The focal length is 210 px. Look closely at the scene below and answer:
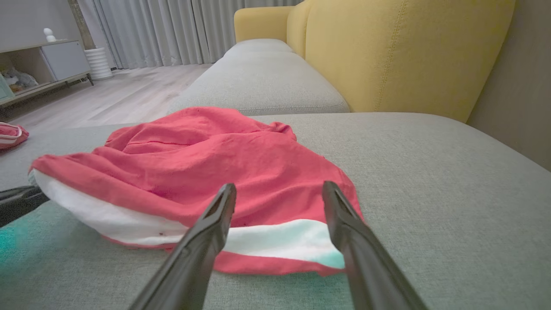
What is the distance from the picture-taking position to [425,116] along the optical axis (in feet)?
1.443

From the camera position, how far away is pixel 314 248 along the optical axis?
0.155 metres

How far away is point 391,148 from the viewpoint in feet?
0.984

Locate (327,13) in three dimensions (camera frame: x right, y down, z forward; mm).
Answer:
(222, -684, 902)

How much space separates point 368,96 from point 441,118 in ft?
0.653

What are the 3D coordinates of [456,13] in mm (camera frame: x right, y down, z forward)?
(387, -341, 432)

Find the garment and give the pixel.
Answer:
(207, 163)

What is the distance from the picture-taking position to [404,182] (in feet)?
0.778

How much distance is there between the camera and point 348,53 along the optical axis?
67.8cm

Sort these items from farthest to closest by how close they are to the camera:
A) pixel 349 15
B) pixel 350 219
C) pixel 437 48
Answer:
pixel 349 15 → pixel 437 48 → pixel 350 219

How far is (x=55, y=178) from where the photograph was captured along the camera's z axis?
165 millimetres

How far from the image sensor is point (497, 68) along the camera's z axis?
1.670ft

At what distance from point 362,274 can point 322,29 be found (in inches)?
46.18

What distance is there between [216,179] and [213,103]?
46.6 cm

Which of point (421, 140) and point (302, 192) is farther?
point (421, 140)

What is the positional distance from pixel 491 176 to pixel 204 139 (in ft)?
1.149

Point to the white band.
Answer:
(280, 241)

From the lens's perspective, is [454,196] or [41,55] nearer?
[454,196]

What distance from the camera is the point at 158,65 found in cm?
333.2
